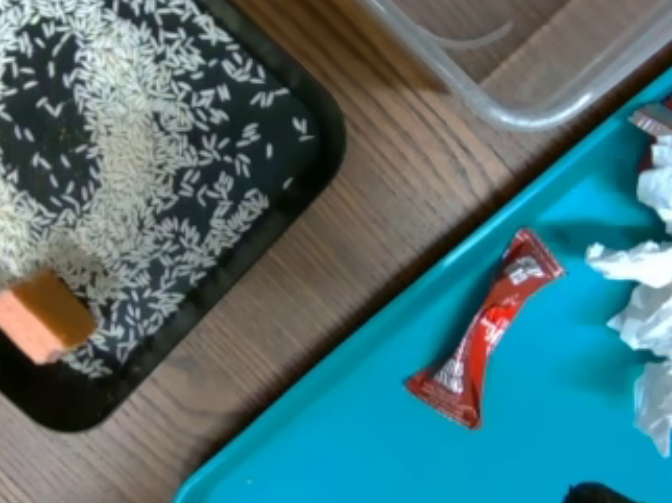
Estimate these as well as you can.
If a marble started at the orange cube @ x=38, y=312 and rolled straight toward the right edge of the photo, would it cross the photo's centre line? Yes.
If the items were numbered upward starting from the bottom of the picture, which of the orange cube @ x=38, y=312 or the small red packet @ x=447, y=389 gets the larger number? The orange cube.
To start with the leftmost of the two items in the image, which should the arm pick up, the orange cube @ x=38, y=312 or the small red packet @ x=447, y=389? The orange cube.
